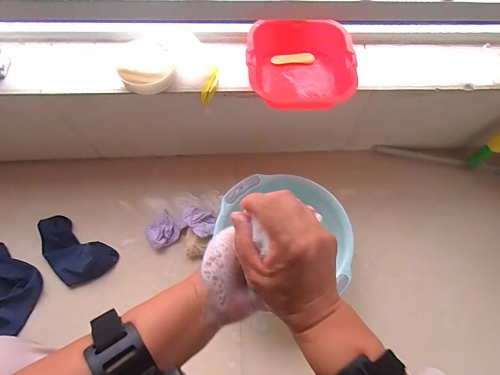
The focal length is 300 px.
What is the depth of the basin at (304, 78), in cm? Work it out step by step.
Edge pixels: (245, 64), (357, 64)
True size ≈ 20.4 cm
Apparent size = 357 - 245 = 112 px
Distance = focal length × true size / apparent size = 300 × 20.4 / 112 = 54.6 cm
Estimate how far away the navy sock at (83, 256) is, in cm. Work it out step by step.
Edge pixels: (37, 223), (108, 271)
True size ≈ 18.0 cm
Apparent size = √((108 - 37)² + (271 - 223)²) = 86 px
Distance = focal length × true size / apparent size = 300 × 18.0 / 86 = 62.8 cm
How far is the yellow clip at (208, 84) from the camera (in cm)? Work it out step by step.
Edge pixels: (218, 68), (202, 104)
True size ≈ 7.2 cm
Apparent size = √((218 - 202)² + (104 - 68)²) = 39 px
Distance = focal length × true size / apparent size = 300 × 7.2 / 39 = 55.4 cm
